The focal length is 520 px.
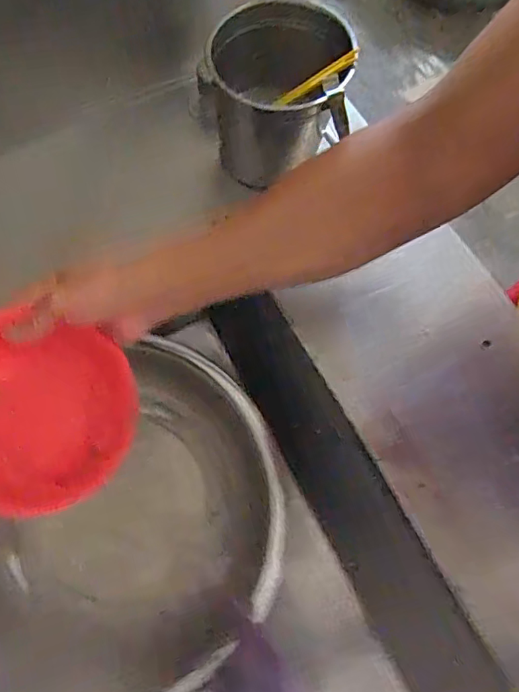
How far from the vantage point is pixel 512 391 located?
0.51 m

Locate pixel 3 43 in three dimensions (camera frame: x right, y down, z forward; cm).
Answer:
(-24.9, -29.3, 46.5)

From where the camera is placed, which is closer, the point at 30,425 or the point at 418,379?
the point at 30,425

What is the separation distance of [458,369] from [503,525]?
0.14 meters

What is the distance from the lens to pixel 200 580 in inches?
22.41

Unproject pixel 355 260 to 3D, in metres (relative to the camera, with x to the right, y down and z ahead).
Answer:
(0.072, -0.068, 0.417)

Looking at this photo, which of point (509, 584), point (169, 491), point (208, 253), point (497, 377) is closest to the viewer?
point (208, 253)

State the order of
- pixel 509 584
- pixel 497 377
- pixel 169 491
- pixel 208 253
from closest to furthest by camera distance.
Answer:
pixel 208 253
pixel 509 584
pixel 497 377
pixel 169 491

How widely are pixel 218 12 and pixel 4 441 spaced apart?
19.76 inches

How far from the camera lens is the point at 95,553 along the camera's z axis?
22.34 inches

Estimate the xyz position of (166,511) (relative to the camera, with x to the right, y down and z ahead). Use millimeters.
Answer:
(-111, 189, 595)

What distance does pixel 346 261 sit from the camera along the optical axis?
1.366ft

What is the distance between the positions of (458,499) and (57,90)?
0.57m

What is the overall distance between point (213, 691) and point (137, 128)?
0.60 metres

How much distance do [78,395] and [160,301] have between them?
0.404ft

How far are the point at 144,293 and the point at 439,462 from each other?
29.9cm

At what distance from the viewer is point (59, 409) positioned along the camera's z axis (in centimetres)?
44.8

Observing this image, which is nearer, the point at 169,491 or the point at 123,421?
the point at 123,421

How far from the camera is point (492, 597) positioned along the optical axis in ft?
1.49

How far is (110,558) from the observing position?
56.9cm

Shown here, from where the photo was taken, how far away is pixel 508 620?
0.45m

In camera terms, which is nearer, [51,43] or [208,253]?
[208,253]

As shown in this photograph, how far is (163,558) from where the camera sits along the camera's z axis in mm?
577
